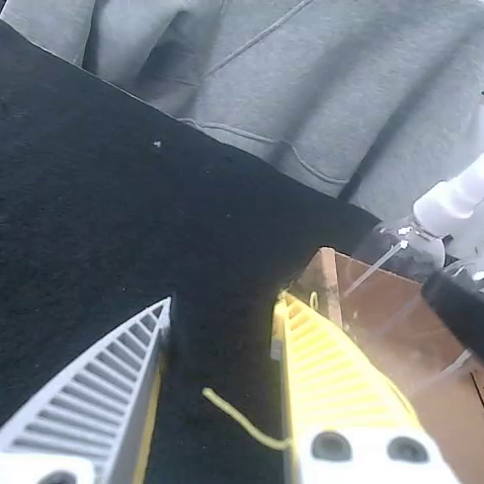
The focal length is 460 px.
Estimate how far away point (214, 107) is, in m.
0.476
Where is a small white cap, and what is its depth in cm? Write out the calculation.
Location: (448, 205)
Endpoints: (450, 180), (473, 209)
Size in the image = sqrt((473 - 450)^2 + (209 - 180)^2) = 37 px
Real size ≈ 1.8 cm
Depth = focal length * real size / size in the image = 460 * 1.8 / 37 = 22.4 cm
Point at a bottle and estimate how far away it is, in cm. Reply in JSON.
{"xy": [405, 247], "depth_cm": 25.0}
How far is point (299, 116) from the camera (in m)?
0.449
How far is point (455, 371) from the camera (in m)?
0.327
